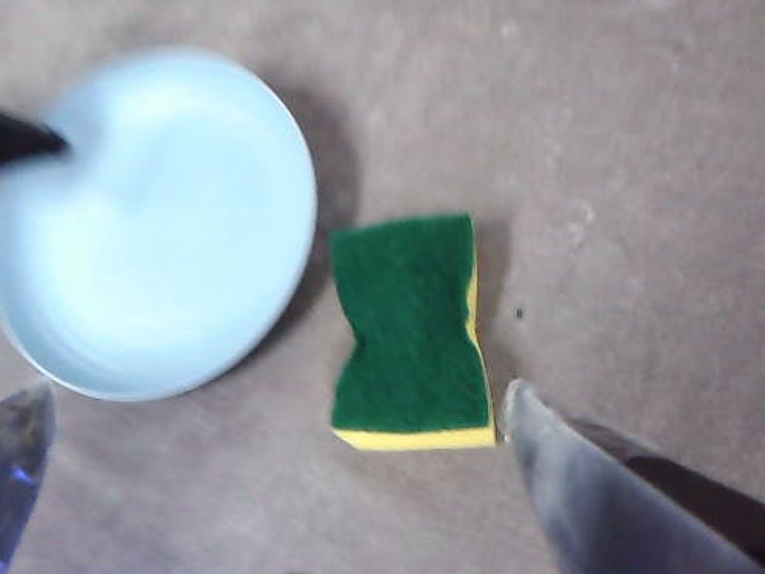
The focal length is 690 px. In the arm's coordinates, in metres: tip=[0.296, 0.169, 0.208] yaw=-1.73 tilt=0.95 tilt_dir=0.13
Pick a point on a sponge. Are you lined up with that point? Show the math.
Sponge: at (411, 333)
Going straight down, the gripper lands at: (447, 547)
Error right in the image ≈ 0.000 m
Error up in the image ≈ 0.082 m
Image right, in the arm's axes = (cos(yaw), sin(yaw)) = (cos(-1.73), sin(-1.73)) = (-0.159, -0.987)
Image up, in the arm's axes = (-sin(yaw), cos(yaw)) = (0.987, -0.159)
Move = error right * image right + error up * image up = 0.000 * (-0.159, -0.987) + 0.082 * (0.987, -0.159) = (0.081, -0.013) m
Target = tip + move = (0.296, 0.169) + (0.081, -0.013) = (0.377, 0.156) m
Distance to move = sqrt(0.081^2 + (-0.013)^2) = 0.082 m
Lined up (within 0.02 m)? 0.082 >= 0.02, so no
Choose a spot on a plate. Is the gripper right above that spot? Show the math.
Plate: at (157, 230)
Going straight down, the gripper lands at: (447, 547)
Error right in the image ≈ -0.152 m
Error up in the image ≈ 0.182 m
Image right, in the arm's axes = (cos(yaw), sin(yaw)) = (cos(-1.73), sin(-1.73)) = (-0.159, -0.987)
Image up, in the arm's axes = (-sin(yaw), cos(yaw)) = (0.987, -0.159)
Move = error right * image right + error up * image up = -0.152 * (-0.159, -0.987) + 0.182 * (0.987, -0.159) = (0.204, 0.121) m
Target = tip + move = (0.296, 0.169) + (0.204, 0.121) = (0.500, 0.290) m
Distance to move = sqrt(0.204^2 + 0.121^2) = 0.237 m
Lined up (within 0.02 m)? 0.237 >= 0.02, so no
